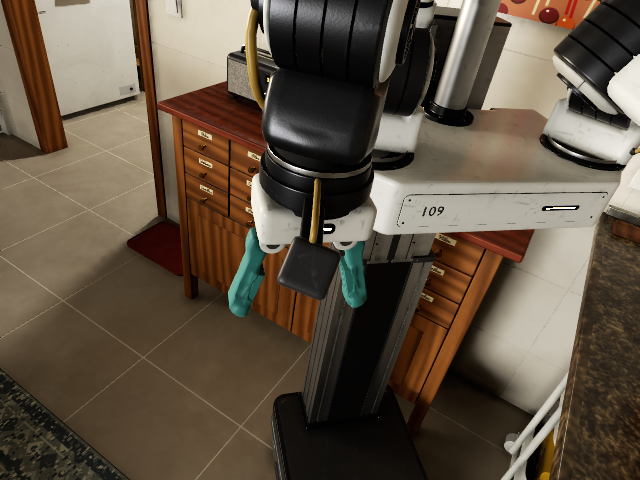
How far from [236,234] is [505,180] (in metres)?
1.18

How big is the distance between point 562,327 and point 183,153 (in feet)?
4.74

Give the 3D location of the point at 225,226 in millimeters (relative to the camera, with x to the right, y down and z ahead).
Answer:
(-347, -49, 1642)

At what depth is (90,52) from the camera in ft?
10.39

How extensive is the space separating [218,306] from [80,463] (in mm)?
784

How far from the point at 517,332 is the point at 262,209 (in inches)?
63.34

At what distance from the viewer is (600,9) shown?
1.284 feet

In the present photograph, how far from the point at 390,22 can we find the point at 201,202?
4.882 feet

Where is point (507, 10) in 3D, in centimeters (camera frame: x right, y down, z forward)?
(48.8, -59.8, 116.6)

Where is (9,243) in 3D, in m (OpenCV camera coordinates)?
(-1.493, 0.017, 2.153)

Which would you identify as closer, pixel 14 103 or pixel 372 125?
pixel 372 125

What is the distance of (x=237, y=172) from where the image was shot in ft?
4.84

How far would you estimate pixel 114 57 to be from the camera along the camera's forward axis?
3.34 meters

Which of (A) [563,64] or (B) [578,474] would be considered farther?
(B) [578,474]

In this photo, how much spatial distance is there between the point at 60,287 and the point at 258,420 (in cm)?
108.9

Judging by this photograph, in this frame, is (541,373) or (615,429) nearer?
(615,429)

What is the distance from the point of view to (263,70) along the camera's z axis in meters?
1.46

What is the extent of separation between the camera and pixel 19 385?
158.8 centimetres

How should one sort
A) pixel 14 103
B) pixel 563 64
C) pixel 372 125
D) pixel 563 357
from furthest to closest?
pixel 14 103, pixel 563 357, pixel 563 64, pixel 372 125

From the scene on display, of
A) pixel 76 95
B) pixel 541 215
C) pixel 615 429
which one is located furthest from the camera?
pixel 76 95

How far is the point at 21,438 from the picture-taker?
1.45m

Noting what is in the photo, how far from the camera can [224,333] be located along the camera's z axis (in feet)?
6.22

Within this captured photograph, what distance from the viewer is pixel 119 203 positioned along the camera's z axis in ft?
8.28
